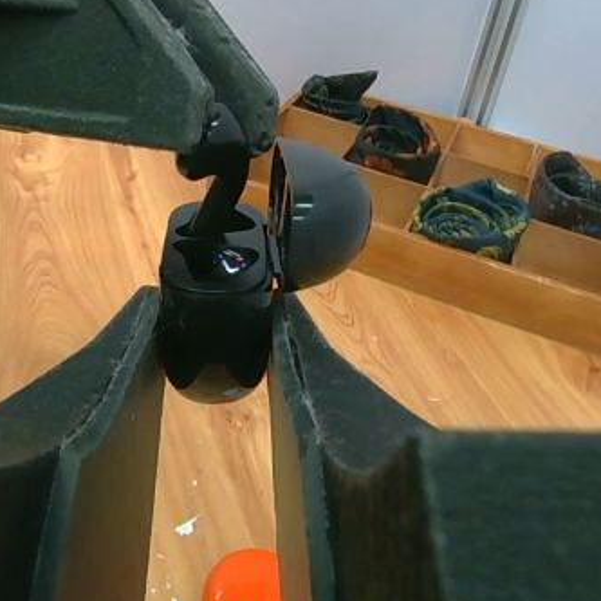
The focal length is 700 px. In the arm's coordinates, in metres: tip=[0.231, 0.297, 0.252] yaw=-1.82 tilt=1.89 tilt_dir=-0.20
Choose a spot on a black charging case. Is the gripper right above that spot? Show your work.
Black charging case: at (215, 327)
Spot straight below the gripper: (218, 306)
Offset right in the image ≈ -0.001 m
Offset up in the image ≈ -0.023 m
Image right, in the arm's axes = (cos(yaw), sin(yaw)) = (cos(-1.82), sin(-1.82)) = (-0.247, -0.969)
Image up, in the arm's axes = (-sin(yaw), cos(yaw)) = (0.969, -0.247)
Move = offset right × image right + offset up × image up = -0.001 × (-0.247, -0.969) + (-0.023) × (0.969, -0.247) = (-0.022, 0.007) m
Goal = tip + move = (0.231, 0.297) + (-0.022, 0.007) = (0.209, 0.304) m
Distance to move = √((-0.022)² + 0.007²) = 0.023 m
Lined up (within 0.02 m)? 0.023 ≥ 0.02, so no
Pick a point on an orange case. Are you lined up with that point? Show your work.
Orange case: at (244, 600)
Spot straight below the gripper: (218, 306)
Offset right in the image ≈ 0.038 m
Offset up in the image ≈ 0.065 m, ignoring height (the point only appears below the landing spot because of the viewpoint)
Image right, in the arm's axes = (cos(yaw), sin(yaw)) = (cos(-1.82), sin(-1.82)) = (-0.247, -0.969)
Image up, in the arm's axes = (-sin(yaw), cos(yaw)) = (0.969, -0.247)
Move = offset right × image right + offset up × image up = 0.038 × (-0.247, -0.969) + 0.065 × (0.969, -0.247) = (0.054, -0.053) m
Goal = tip + move = (0.231, 0.297) + (0.054, -0.053) = (0.285, 0.244) m
Distance to move = √(0.054² + (-0.053)²) = 0.076 m
Lined up (within 0.02 m)? 0.076 ≥ 0.02, so no
